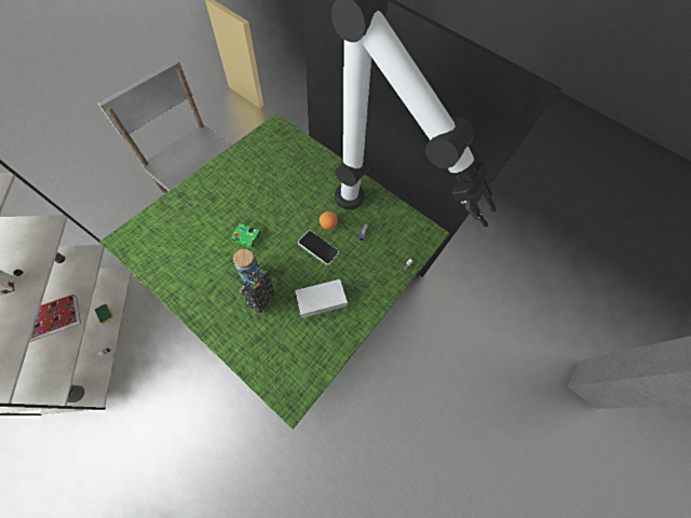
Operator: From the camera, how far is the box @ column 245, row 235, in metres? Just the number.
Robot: 1.21
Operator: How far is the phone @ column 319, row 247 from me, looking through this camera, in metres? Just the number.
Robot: 1.23
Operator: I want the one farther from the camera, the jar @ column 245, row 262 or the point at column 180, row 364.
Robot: point at column 180, row 364
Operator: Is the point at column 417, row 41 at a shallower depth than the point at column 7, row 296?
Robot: Yes.
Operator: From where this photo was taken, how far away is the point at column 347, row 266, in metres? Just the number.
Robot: 1.21
